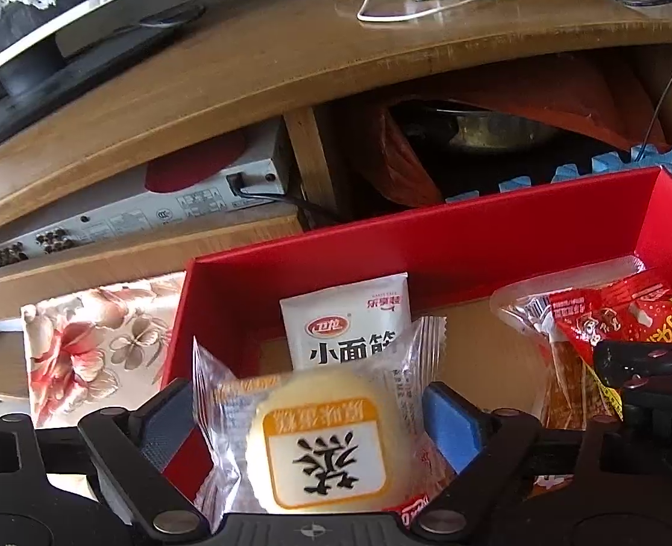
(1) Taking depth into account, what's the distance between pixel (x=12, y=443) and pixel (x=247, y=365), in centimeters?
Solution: 18.9
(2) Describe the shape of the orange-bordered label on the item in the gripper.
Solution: A square with rounded corners
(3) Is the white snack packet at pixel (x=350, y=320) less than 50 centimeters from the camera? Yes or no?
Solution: yes
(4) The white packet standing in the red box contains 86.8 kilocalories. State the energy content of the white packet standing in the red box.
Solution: The white packet contains 86.8 kilocalories.
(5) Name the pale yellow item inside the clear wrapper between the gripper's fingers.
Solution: A packaged cake
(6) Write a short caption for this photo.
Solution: A gripper holds a wrapped cake over a red box of packaged snacks.
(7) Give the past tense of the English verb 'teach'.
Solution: Taught
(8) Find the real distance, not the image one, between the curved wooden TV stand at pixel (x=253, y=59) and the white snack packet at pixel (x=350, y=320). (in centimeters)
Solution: 19.2
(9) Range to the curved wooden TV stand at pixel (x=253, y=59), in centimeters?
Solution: 28.6
